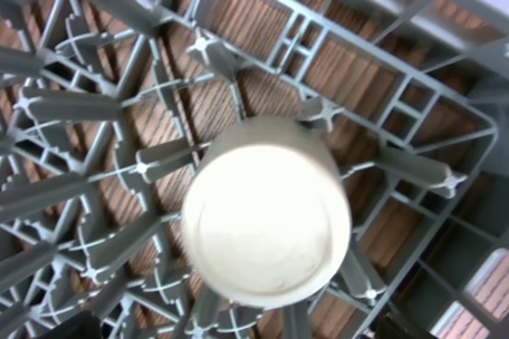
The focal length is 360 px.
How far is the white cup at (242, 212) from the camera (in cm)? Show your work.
Physical span ~ 5.6 cm
Edge pixels: (181, 212), (349, 212)
Apparent span = 349 - 181 = 168 px
Distance = focal length * physical span / apparent span = 360 * 5.6 / 168 = 12.0 cm
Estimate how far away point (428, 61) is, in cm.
19.7
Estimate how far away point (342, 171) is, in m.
0.219
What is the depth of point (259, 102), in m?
0.220
